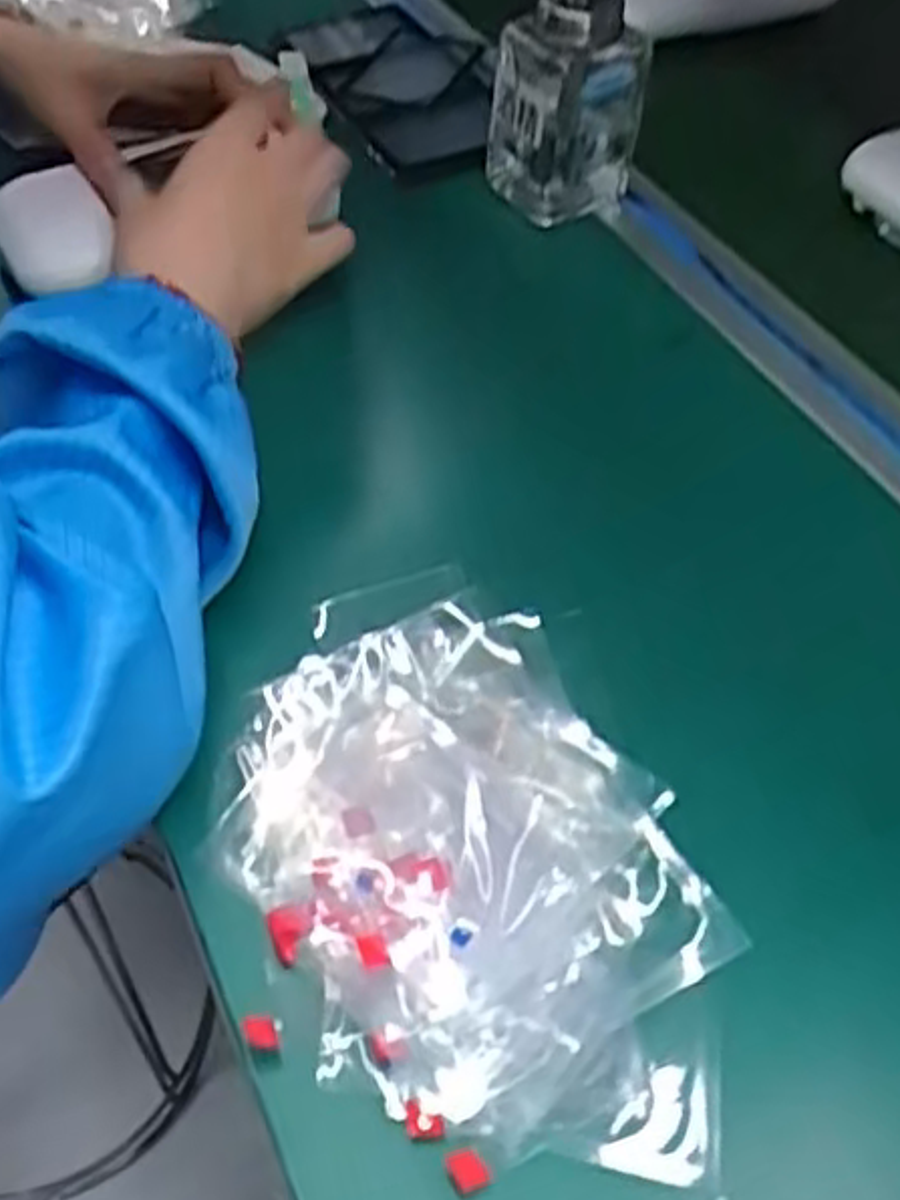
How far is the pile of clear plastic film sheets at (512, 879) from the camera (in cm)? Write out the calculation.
Opposite edges: (386, 582), (691, 1188)
True size ≈ 19.6 cm
Size in pixels = sqrt((691 - 386)^2 + (1188 - 582)^2) = 678 px
Focal length ≈ 1180 px
Depth = focal length * true size / size in pixels = 1180 * 19.6 / 678 = 34.1 cm
